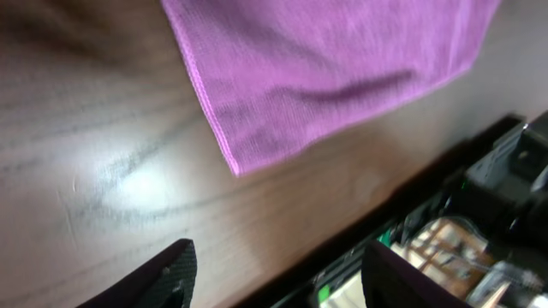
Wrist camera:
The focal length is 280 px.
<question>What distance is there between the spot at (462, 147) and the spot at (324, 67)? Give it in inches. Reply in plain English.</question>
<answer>It's about 12.3 inches.</answer>
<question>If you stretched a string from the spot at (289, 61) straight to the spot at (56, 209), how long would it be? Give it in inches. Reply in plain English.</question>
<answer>It comes to 6.1 inches.</answer>
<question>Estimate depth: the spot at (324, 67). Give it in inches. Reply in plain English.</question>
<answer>Around 7.6 inches.</answer>
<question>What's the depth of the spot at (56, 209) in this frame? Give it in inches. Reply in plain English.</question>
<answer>The depth is 5.6 inches.</answer>
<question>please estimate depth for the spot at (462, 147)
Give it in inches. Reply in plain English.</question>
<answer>15.6 inches, roughly.</answer>
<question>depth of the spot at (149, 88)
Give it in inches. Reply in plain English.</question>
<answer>I'd estimate 5.5 inches.</answer>
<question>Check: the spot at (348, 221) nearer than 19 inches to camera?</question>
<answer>Yes.</answer>
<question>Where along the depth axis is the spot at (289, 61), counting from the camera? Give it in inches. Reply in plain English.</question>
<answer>I'd say 7.0 inches.</answer>
